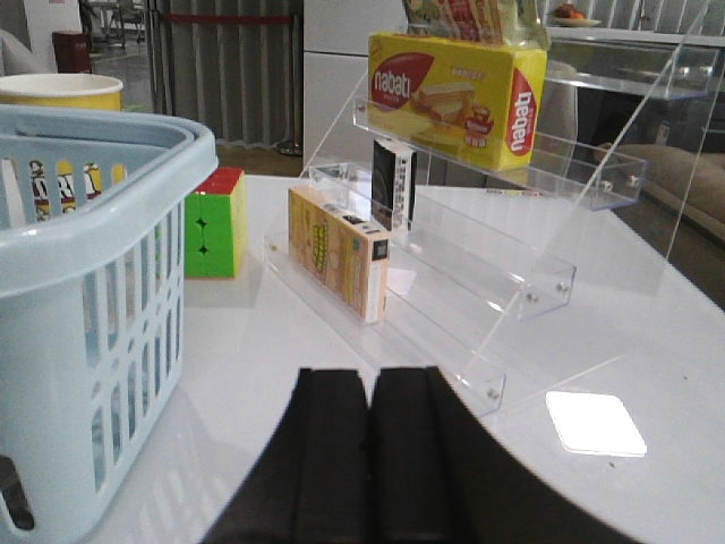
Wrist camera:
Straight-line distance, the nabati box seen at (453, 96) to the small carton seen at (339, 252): 17 cm.
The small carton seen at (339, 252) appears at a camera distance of 51 cm.
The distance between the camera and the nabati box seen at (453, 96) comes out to 47 cm.
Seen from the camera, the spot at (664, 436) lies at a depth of 39 cm.
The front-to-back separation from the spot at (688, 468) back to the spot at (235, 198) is 19 cm.
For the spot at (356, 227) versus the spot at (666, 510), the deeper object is the spot at (356, 227).
